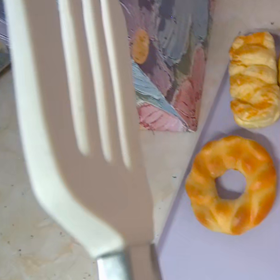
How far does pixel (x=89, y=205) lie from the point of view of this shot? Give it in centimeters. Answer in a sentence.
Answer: Looking through the camera, pixel (x=89, y=205) is about 6.8 centimeters away.
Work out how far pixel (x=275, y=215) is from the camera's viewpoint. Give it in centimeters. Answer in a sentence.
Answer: Measured from the camera, pixel (x=275, y=215) is 31.2 centimeters away.
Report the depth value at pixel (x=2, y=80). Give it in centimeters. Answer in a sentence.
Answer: Seen from the camera, pixel (x=2, y=80) lies at a depth of 56.3 centimeters.
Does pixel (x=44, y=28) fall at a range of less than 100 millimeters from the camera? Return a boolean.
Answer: True
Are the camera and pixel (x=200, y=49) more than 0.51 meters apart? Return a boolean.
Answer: False
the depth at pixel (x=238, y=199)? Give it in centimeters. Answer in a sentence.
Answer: Seen from the camera, pixel (x=238, y=199) lies at a depth of 31.9 centimeters.
